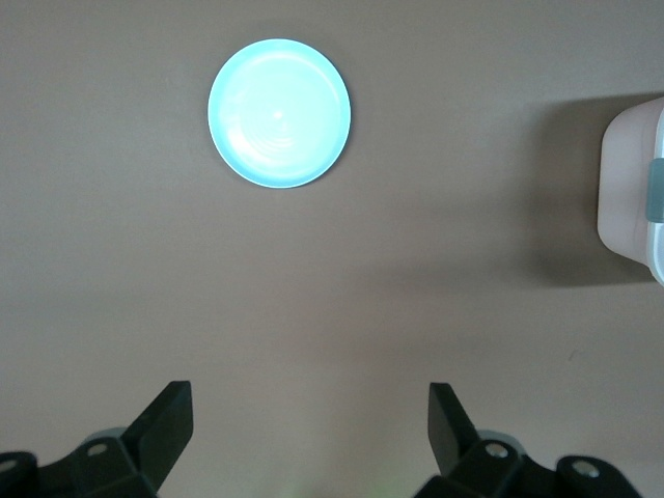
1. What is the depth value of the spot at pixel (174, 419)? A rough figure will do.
It's about 5 in away.
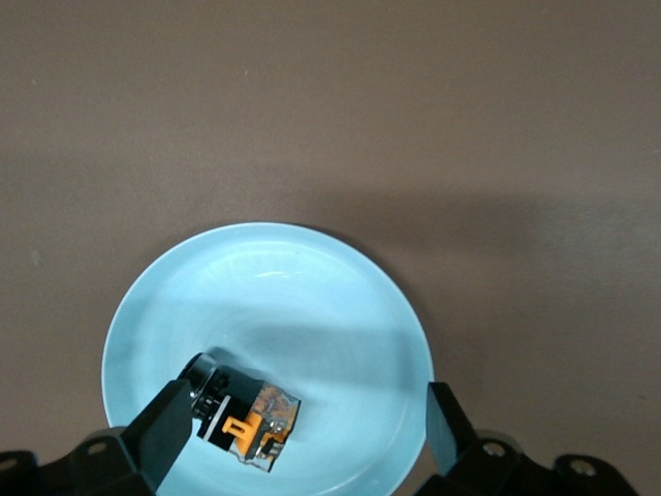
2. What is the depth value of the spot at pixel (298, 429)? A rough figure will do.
It's about 9 in away.
